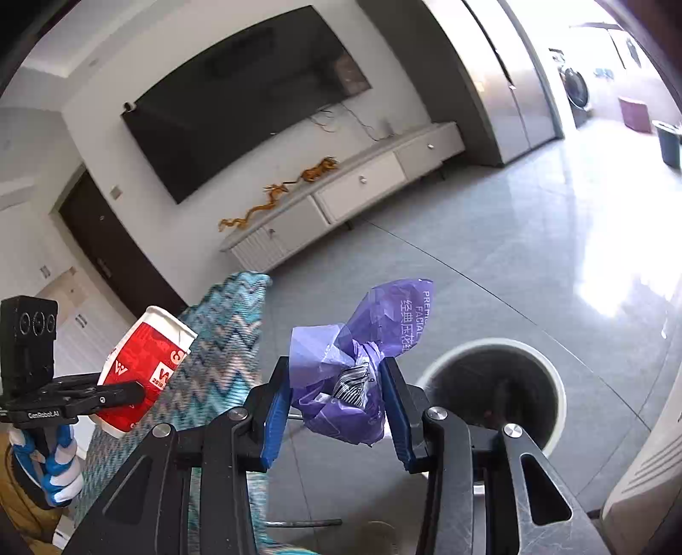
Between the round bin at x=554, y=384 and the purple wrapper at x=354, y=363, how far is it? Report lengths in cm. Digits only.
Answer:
35.3
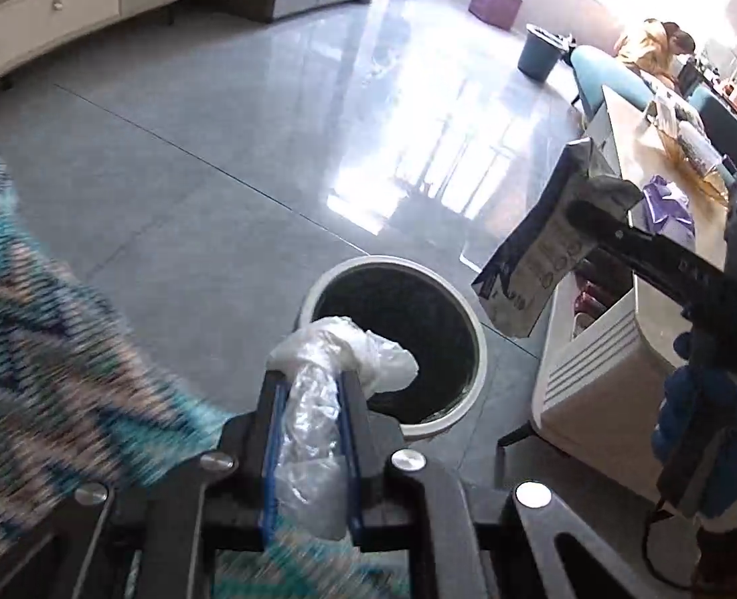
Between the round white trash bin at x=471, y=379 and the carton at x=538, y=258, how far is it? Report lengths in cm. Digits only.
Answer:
28.7
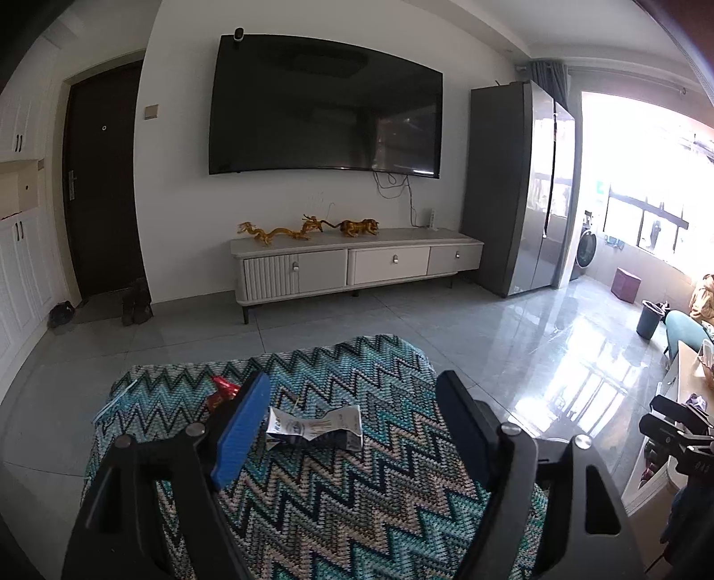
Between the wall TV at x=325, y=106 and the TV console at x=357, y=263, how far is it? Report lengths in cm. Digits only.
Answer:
98.8
